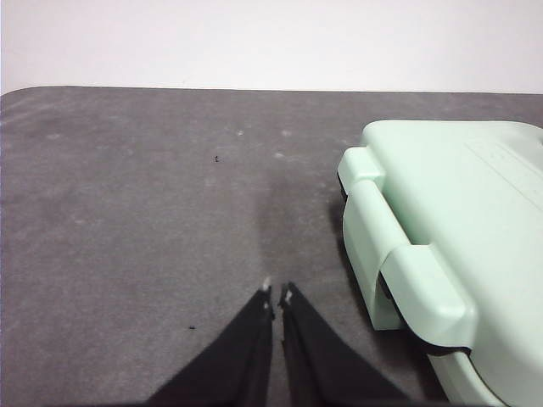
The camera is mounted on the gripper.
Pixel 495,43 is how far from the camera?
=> around 68.3 cm
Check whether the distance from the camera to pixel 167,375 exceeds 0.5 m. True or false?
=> false
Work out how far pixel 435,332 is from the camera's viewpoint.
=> around 17.4 cm
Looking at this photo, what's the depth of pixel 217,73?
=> around 66.5 cm
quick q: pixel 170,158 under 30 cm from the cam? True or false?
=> false
